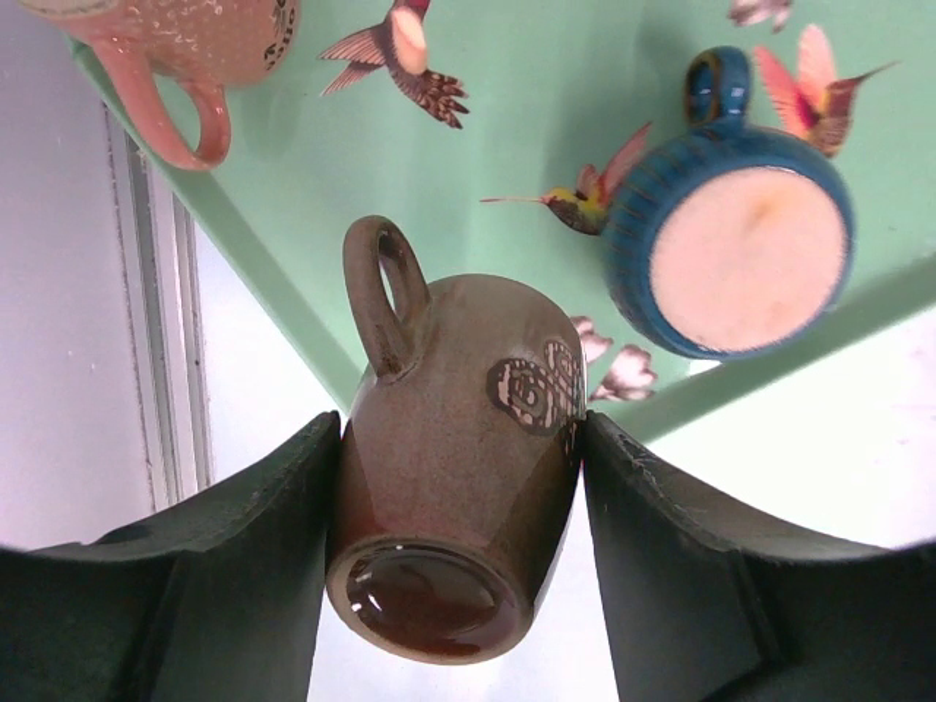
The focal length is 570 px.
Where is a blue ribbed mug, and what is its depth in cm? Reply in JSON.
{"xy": [729, 230], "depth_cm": 18.4}
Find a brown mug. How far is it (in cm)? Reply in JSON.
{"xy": [459, 471], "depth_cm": 11.5}
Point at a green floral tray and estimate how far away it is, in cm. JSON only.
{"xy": [563, 79], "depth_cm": 22.7}
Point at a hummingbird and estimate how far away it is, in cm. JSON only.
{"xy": [579, 208], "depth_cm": 24.6}
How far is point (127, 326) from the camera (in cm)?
30.8
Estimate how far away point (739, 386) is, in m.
0.263
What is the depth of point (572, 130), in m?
0.234
